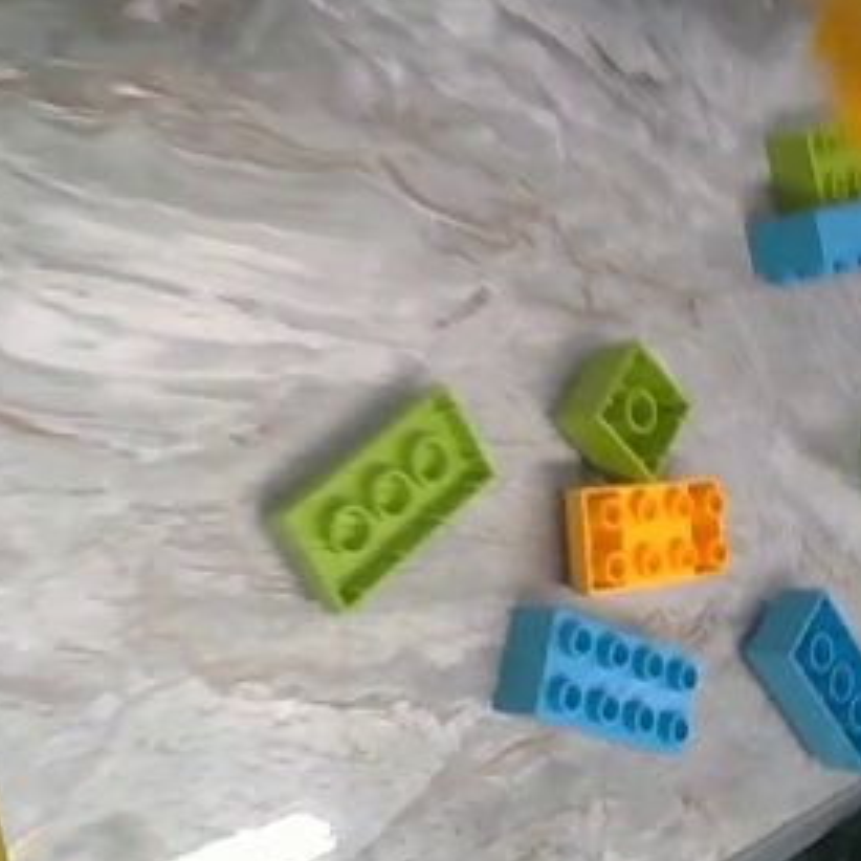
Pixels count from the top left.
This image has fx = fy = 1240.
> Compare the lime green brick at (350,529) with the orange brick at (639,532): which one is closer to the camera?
Looks like the lime green brick.
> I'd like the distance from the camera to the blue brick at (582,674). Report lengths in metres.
0.359 metres or so.
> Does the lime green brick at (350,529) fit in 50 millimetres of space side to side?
yes
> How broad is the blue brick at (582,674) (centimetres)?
Around 3.0 centimetres, I'd say.
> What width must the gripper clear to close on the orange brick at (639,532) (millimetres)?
Just about 31 millimetres.
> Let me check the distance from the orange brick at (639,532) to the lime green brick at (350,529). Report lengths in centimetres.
9.9 centimetres
